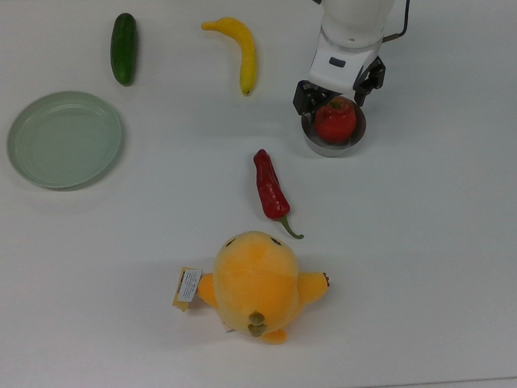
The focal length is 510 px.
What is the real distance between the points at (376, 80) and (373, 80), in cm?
2.0
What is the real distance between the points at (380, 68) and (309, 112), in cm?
13.1
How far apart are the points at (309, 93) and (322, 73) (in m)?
0.102
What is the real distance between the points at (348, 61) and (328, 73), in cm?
3.2
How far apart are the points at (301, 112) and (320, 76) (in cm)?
14.6
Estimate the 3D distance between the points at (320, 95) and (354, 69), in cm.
14.9
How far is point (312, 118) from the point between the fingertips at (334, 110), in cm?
5.2
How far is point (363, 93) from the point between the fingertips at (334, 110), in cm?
5.8
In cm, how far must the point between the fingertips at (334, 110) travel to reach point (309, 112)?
7.1
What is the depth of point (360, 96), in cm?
87.6
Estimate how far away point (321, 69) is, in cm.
68.9
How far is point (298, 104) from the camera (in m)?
0.834
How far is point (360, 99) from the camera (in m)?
0.876
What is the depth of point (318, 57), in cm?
69.3
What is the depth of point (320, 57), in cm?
69.2
